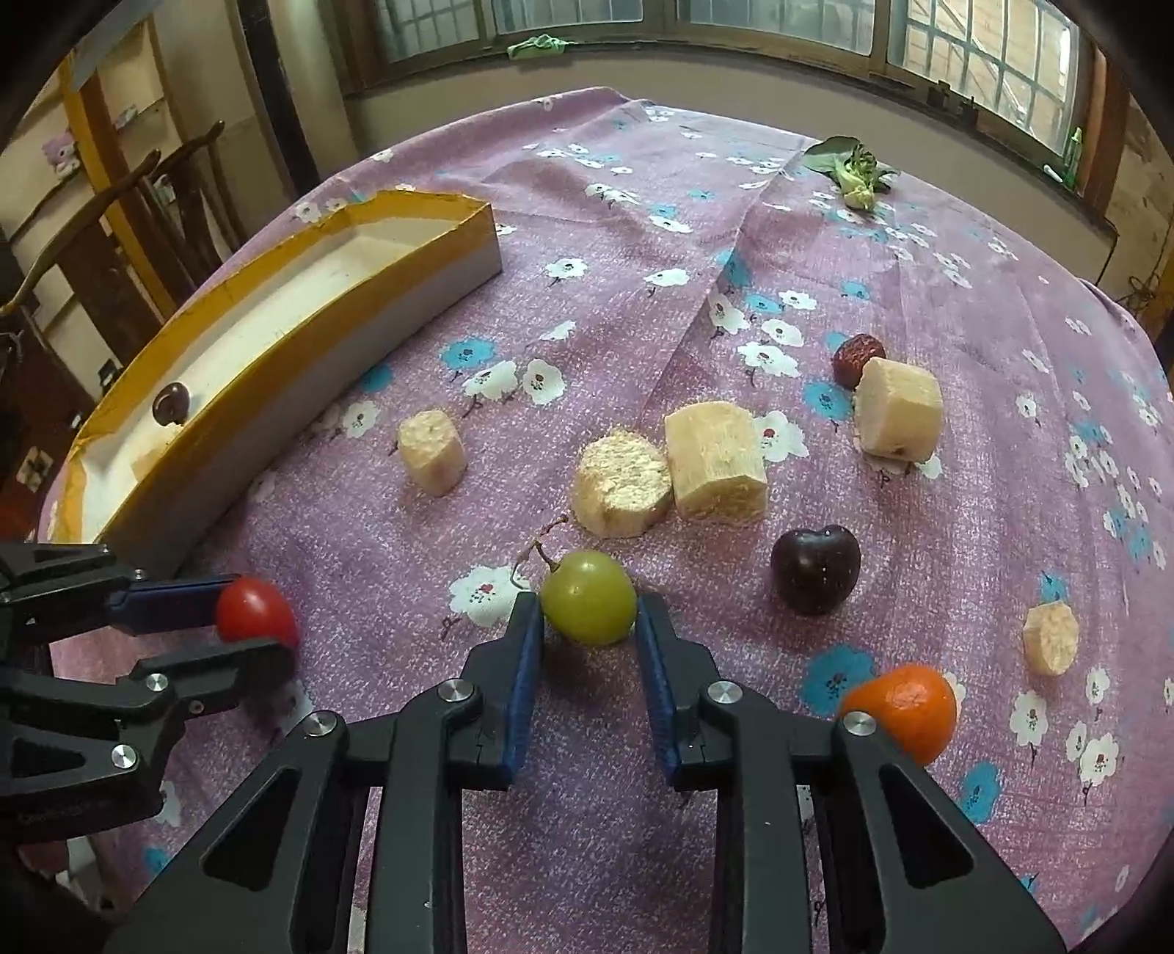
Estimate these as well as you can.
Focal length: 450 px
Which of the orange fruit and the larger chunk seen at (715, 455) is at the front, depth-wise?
orange fruit
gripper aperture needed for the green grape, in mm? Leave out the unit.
25
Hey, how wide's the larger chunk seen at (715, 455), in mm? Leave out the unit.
28
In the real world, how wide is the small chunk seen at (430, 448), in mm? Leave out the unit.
21
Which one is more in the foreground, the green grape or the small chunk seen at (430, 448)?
green grape
